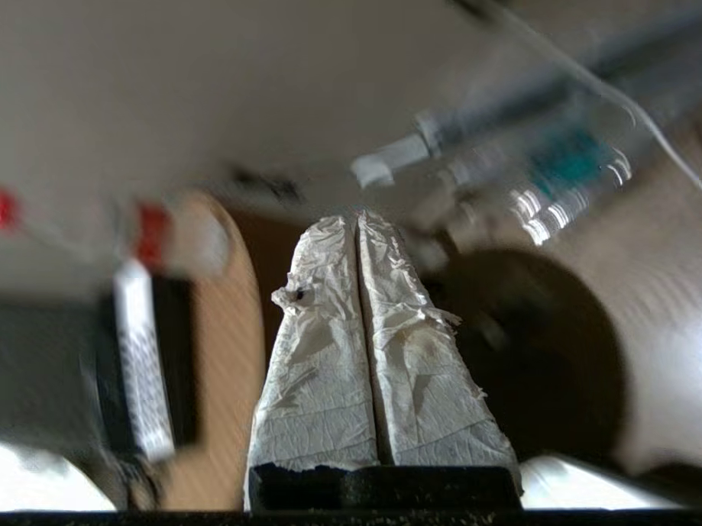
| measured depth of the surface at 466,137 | 0.72 m |
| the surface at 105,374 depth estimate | 0.54 m |
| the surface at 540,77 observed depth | 0.66 m |
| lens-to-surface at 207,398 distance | 0.48 m |
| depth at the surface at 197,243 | 0.48 m |
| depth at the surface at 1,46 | 0.46 m |
